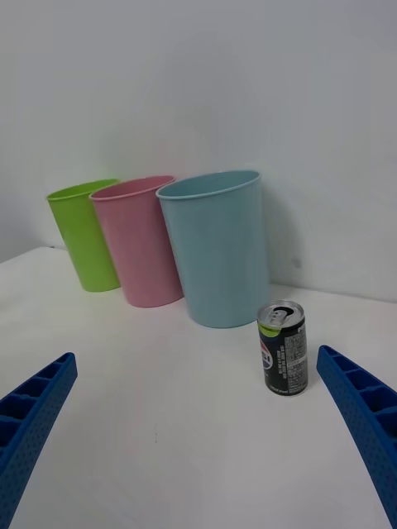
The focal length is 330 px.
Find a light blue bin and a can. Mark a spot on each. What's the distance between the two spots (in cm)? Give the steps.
Light blue bin: at (217, 235), depth ≈ 45.3 cm
Can: at (281, 329), depth ≈ 34.0 cm
Difference across the image ≈ 12.4 cm
Depth difference = 45.3 − 34.0 = 11.3 cm
Total distance = √(difference across the image² + depth difference²) = √(12.4² + 11.3²) = 16.8 cm
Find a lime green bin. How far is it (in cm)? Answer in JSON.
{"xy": [76, 219], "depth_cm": 65.7}
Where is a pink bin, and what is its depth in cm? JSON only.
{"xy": [132, 223], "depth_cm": 54.9}
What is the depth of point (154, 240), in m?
0.567
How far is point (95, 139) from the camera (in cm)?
74.6
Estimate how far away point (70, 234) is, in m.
0.678
